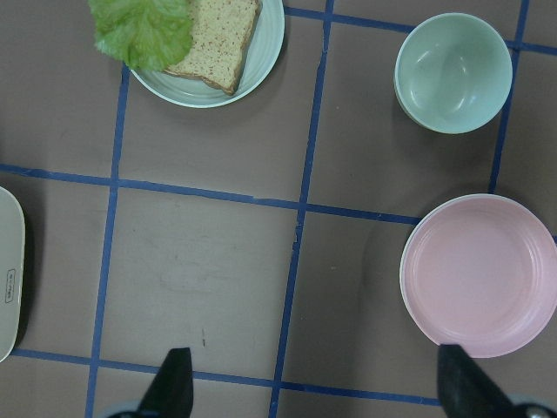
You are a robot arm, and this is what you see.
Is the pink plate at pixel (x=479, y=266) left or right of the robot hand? Right
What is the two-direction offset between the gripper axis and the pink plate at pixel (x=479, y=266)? Right: 24.7 cm, down: 5.4 cm
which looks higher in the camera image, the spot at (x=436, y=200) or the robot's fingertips The spot at (x=436, y=200)
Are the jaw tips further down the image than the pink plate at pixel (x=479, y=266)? Yes
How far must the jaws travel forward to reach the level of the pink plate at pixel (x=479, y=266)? 36.2 cm
